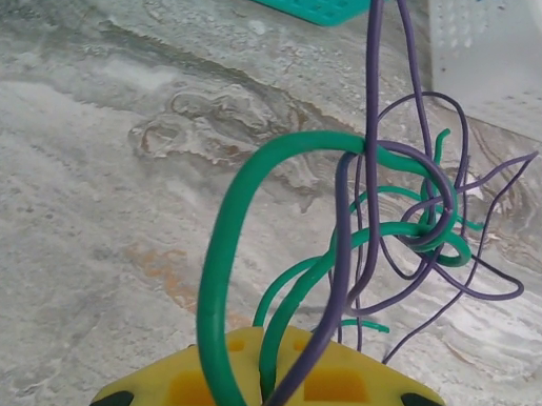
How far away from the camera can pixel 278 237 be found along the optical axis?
0.219 metres

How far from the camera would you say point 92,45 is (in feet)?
0.667

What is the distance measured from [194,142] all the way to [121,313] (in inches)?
3.56

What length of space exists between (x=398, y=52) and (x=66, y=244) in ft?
0.810

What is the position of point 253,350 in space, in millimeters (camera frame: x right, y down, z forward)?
(-3, 28, 78)

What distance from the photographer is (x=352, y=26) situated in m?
0.281

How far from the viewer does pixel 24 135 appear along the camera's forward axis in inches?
7.11

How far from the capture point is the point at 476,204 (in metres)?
0.286

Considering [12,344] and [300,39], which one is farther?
[300,39]

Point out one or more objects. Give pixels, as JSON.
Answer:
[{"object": "thin purple wire", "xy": [373, 100]}]

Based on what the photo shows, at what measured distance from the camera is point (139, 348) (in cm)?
17.9

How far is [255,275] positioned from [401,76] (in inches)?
6.97

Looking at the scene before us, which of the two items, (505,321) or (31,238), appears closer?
(31,238)

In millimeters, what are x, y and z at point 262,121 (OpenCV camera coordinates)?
(-5, -46, 233)

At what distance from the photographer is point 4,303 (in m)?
0.163

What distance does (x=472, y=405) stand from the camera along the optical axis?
0.243 meters

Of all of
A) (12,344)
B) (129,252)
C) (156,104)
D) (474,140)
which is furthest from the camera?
(474,140)

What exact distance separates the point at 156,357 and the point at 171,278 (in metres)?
0.035
